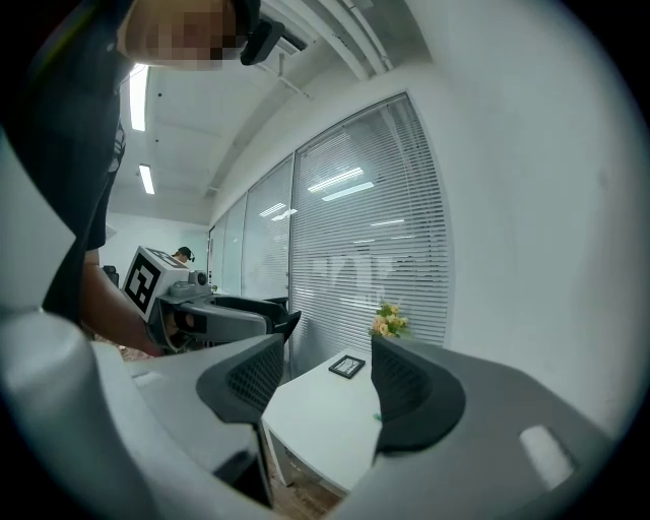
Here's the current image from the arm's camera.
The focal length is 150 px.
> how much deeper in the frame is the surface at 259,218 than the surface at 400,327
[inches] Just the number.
42.6
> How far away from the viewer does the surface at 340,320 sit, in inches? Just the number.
36.4
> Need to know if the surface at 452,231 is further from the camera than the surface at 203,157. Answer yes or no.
No
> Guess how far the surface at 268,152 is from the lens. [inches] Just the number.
66.2
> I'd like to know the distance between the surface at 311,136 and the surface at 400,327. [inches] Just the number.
62.1
